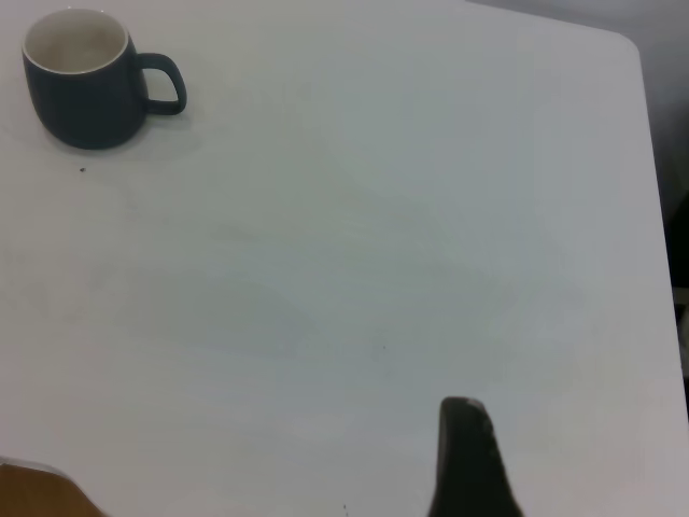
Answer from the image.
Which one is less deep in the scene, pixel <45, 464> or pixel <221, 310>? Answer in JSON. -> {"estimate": "pixel <45, 464>"}
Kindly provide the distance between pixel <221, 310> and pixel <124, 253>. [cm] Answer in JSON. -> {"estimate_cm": 9.4}
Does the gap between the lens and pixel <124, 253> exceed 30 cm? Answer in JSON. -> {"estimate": true}
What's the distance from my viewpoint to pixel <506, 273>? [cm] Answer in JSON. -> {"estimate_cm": 55.9}
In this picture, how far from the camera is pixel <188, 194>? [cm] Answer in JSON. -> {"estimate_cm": 56.5}
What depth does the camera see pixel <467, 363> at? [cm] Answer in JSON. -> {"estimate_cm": 51.3}
